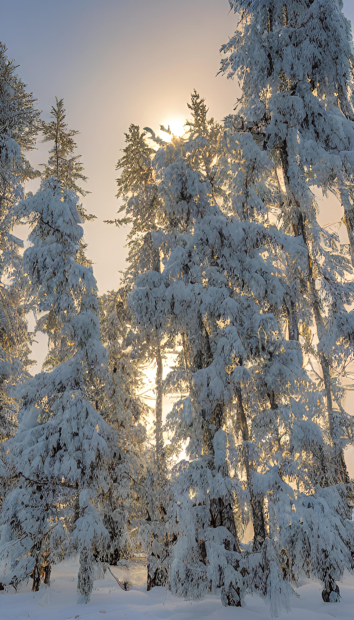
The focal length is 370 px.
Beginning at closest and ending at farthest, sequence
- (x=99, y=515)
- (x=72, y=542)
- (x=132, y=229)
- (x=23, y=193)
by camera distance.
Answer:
(x=72, y=542) → (x=99, y=515) → (x=23, y=193) → (x=132, y=229)

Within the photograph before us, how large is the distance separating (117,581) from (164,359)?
995 cm

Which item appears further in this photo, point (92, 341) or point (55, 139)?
point (55, 139)

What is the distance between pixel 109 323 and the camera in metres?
9.27

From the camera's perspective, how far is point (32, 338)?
15156mm

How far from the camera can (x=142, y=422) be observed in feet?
44.6

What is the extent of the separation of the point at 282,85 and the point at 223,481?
8.56 metres

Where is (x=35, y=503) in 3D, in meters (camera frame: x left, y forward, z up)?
(2.62, 6.88, -3.58)

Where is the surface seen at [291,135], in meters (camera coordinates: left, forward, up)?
(-2.49, 8.08, 3.77)

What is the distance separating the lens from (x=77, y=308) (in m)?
7.84

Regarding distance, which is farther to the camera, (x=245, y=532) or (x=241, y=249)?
(x=245, y=532)

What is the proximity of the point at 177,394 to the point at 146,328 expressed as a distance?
961 centimetres

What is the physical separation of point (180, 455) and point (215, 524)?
2.02 m

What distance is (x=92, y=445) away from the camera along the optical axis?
6926 mm

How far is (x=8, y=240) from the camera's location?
10.8 metres

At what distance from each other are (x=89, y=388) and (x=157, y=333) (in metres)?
2.07

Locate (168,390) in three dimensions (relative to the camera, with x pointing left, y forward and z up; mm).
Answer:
(338, 14703, -3164)

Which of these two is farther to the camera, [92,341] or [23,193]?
[23,193]

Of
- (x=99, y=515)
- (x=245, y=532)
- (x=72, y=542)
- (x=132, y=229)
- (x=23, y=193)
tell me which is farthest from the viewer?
(x=132, y=229)

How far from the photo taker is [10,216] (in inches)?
341

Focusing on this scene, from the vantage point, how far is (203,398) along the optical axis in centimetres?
677

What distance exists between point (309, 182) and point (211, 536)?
7153 millimetres

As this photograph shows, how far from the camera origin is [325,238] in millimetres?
7969
